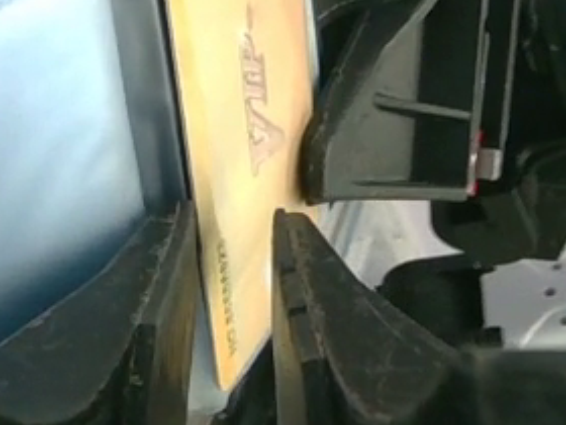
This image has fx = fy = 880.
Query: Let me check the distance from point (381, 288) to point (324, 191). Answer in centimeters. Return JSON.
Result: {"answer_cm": 36.8}
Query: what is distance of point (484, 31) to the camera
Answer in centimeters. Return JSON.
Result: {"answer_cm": 24.4}
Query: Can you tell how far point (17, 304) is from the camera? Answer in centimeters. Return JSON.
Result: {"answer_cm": 11.0}
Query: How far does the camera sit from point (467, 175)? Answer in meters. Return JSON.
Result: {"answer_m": 0.244}
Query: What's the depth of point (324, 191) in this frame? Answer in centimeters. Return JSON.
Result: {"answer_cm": 19.1}
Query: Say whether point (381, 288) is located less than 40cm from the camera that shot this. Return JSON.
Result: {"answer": false}
